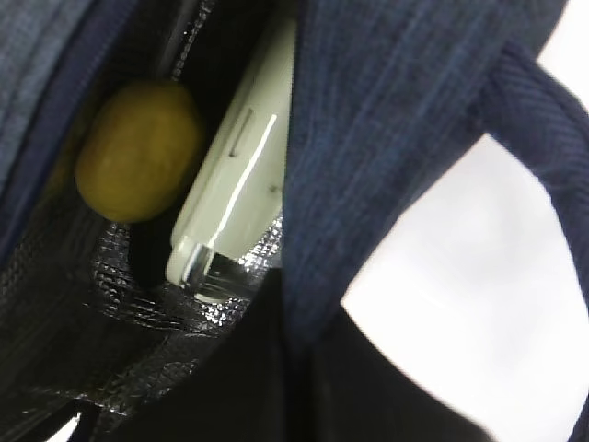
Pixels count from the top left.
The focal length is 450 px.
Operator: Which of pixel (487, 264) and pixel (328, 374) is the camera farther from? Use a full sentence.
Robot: Comparing pixel (328, 374) and pixel (487, 264), the more distant object is pixel (487, 264).
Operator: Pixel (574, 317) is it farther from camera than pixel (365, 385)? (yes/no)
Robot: yes
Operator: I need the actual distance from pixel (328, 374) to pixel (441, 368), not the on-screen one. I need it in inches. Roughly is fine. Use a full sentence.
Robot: From pixel (328, 374) to pixel (441, 368) it is 10in.
